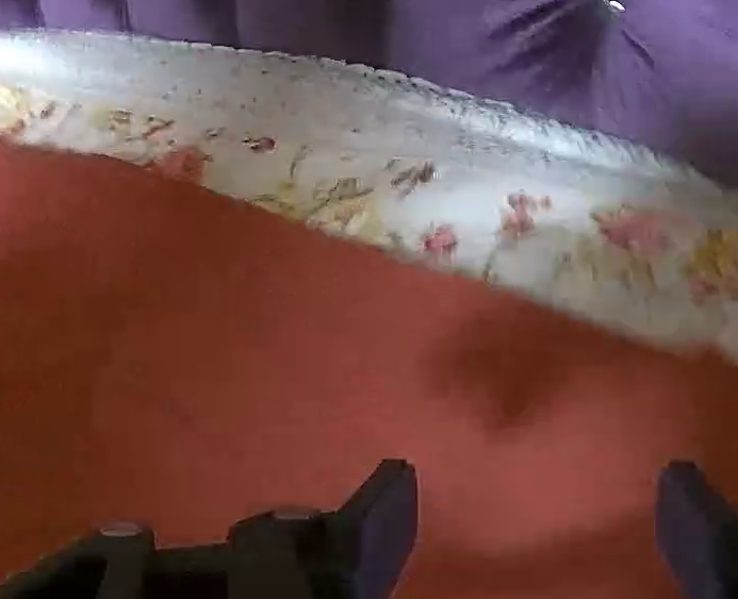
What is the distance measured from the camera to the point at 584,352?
220 millimetres

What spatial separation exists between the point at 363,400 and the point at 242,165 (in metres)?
0.126

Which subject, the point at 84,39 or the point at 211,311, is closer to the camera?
the point at 211,311

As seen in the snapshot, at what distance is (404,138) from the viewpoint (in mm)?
294

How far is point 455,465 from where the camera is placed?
0.683ft

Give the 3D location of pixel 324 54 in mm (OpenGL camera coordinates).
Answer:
(-23, 109, -348)

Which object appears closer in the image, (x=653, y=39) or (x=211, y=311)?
(x=653, y=39)

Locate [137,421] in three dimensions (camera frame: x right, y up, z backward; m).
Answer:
(-0.075, -0.038, -0.247)

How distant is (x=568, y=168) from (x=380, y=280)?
0.076 metres

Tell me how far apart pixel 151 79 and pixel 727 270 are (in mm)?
285

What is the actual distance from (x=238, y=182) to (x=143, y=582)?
0.775ft

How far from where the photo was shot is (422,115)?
298mm

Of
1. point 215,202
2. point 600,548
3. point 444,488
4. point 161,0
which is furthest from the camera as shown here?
point 161,0

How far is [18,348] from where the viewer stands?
0.278 meters

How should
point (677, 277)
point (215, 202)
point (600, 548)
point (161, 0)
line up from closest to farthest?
point (600, 548), point (677, 277), point (215, 202), point (161, 0)

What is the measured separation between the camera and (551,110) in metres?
0.280

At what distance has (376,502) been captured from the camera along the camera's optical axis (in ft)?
0.379

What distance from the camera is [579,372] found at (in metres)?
0.216

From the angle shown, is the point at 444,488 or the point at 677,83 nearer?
the point at 444,488

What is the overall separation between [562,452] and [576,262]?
0.069 metres

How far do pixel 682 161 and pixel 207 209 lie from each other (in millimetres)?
174

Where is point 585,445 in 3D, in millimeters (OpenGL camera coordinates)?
(56, -38, -200)

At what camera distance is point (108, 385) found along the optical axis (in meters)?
0.258
